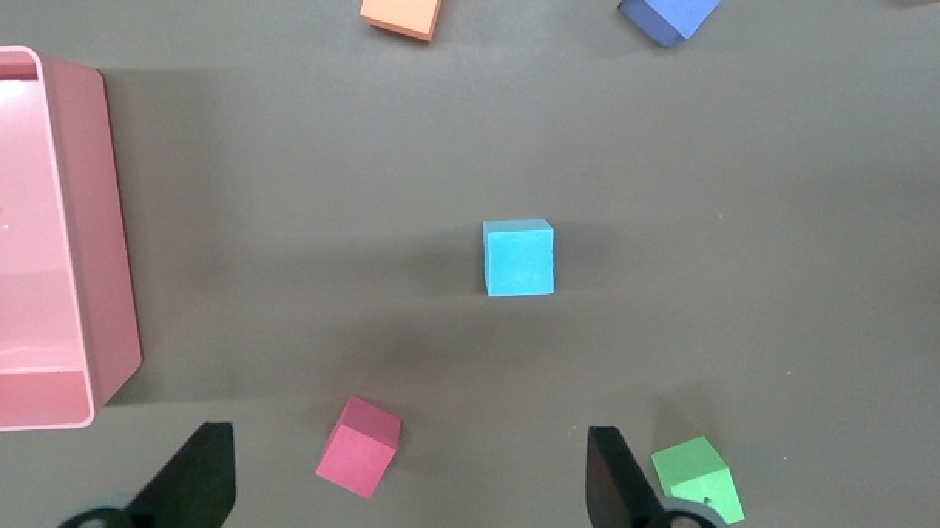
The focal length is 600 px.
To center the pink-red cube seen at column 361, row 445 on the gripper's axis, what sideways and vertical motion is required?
7 centimeters left, 19 centimeters down
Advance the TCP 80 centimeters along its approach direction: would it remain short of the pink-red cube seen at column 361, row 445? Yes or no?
No
